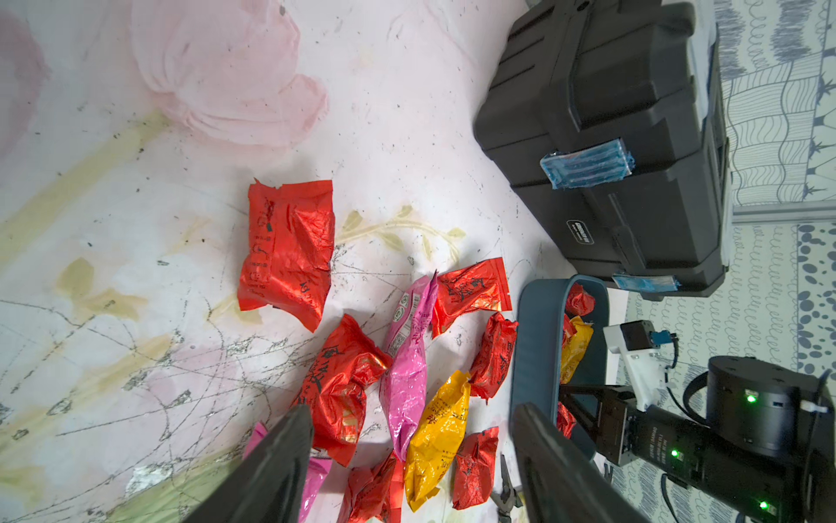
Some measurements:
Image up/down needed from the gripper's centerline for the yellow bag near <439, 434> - Down.
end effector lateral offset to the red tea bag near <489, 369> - 8 cm right.
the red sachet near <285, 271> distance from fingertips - 12 cm.
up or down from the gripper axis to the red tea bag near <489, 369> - Down.
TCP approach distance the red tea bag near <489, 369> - 17 cm.
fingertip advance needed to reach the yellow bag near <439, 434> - 11 cm.
